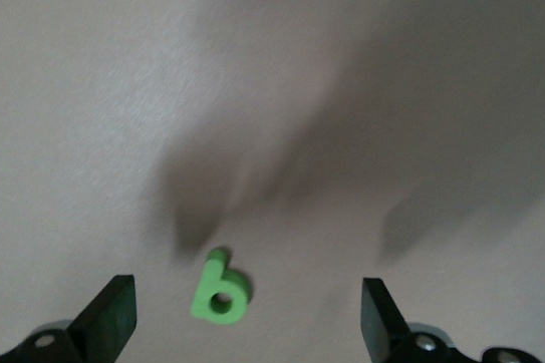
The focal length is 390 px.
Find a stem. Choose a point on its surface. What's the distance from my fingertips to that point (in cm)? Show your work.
Where the fingertips would meet: pixel (251, 287), depth: about 16.4 cm
Stem: pixel (220, 291), depth: about 17.3 cm
Ahead = object depth - fingertip depth = 17.3 - 16.4 = 0.9 cm
Right of the fingertips: about -1.5 cm
Down from the fingertips: about 0.5 cm
Total distance = sqrt(ahead^2 + right^2 + down^2) = sqrt(0.9^2 + (-1.5)^2 + 0.5^2) = 1.8 cm
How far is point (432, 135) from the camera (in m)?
0.160
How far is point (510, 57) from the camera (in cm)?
15.0
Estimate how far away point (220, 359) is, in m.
0.194
